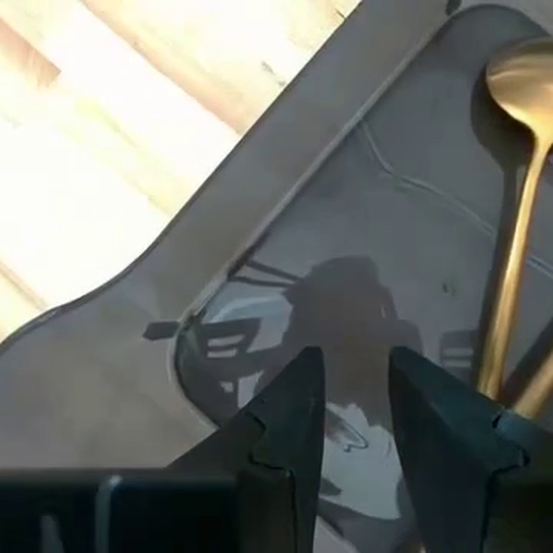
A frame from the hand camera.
How far does the hand need to go straight ahead to be even with the gold handle at pixel 539,389?
1.6 in
Does reaching the gold handle at pixel 539,389 mean moving the hand left or right?
right
Say whether I should move up or down, in my camera's view, to point at the gold handle at pixel 539,389.
down
